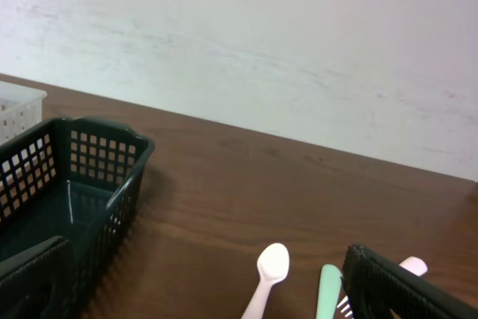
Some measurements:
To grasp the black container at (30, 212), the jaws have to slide left.
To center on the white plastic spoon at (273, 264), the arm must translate right.
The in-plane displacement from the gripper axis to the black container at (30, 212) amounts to 19.4 cm to the left and 11.2 cm down.
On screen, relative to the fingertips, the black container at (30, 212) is higher.
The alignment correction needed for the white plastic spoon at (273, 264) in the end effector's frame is 6.9 cm to the right and 15.6 cm down.
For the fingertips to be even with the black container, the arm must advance 18.6 cm.
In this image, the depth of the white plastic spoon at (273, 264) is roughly 30.2 cm.
